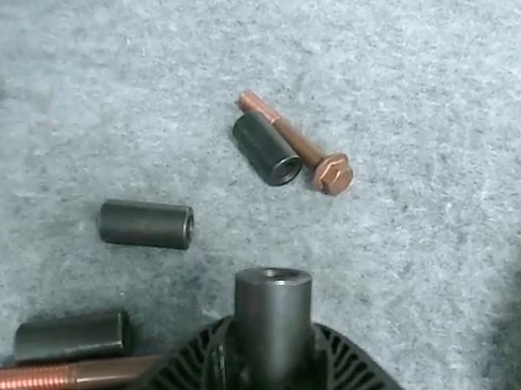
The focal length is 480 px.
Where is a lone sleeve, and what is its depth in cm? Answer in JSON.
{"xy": [147, 223], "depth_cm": 18.3}
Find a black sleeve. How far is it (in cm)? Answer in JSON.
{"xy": [272, 299], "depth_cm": 11.5}
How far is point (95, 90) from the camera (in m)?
0.24
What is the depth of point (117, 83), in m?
0.24
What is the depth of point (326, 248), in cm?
20.0
